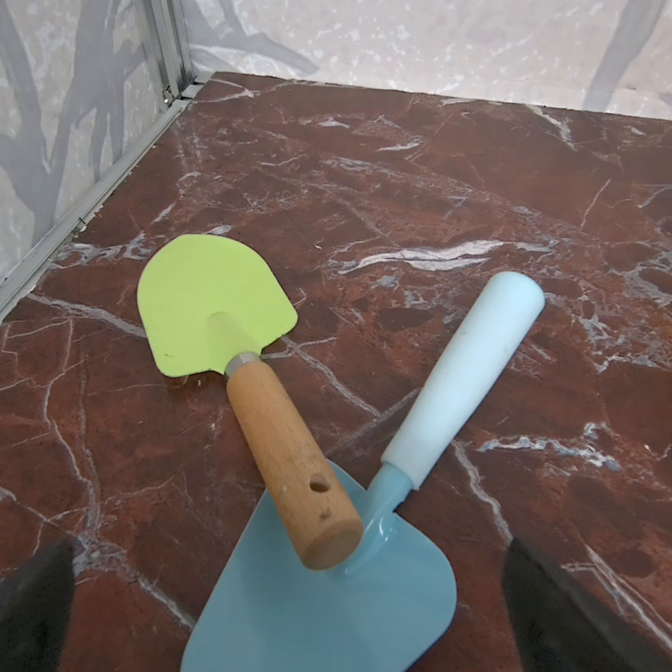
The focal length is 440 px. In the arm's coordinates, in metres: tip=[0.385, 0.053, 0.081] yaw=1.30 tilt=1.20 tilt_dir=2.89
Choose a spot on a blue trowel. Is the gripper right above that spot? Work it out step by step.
Blue trowel: at (322, 610)
Spot straight below the gripper: (293, 611)
Offset right in the picture ≈ 0.008 m
Offset up in the picture ≈ 0.000 m
Picture right, in the arm's axes = (cos(yaw), sin(yaw)) = (cos(1.30), sin(1.30)) = (0.267, 0.964)
Picture up, in the arm's axes = (-sin(yaw), cos(yaw)) = (-0.964, 0.267)
Move = offset right × picture right + offset up × picture up = 0.008 × (0.267, 0.964) + 0.000 × (-0.964, 0.267) = (0.002, 0.008) m
Goal = tip + move = (0.385, 0.053) + (0.002, 0.008) = (0.387, 0.061) m
Distance to move = √(0.002² + 0.008²) = 0.008 m
Lined up (within 0.02 m)? 0.008 < 0.02, so yes
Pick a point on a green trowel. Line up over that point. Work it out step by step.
Green trowel: at (217, 305)
Spot straight below the gripper: (293, 611)
Offset right in the picture ≈ -0.039 m
Offset up in the picture ≈ 0.128 m
Picture right, in the arm's axes = (cos(yaw), sin(yaw)) = (cos(1.30), sin(1.30)) = (0.267, 0.964)
Picture up, in the arm's axes = (-sin(yaw), cos(yaw)) = (-0.964, 0.267)
Move = offset right × picture right + offset up × picture up = -0.039 × (0.267, 0.964) + 0.128 × (-0.964, 0.267) = (-0.134, -0.003) m
Goal = tip + move = (0.385, 0.053) + (-0.134, -0.003) = (0.251, 0.050) m
Distance to move = √((-0.134)² + (-0.003)²) = 0.134 m
Lined up already (within 0.02 m)? 0.134 ≥ 0.02, so no
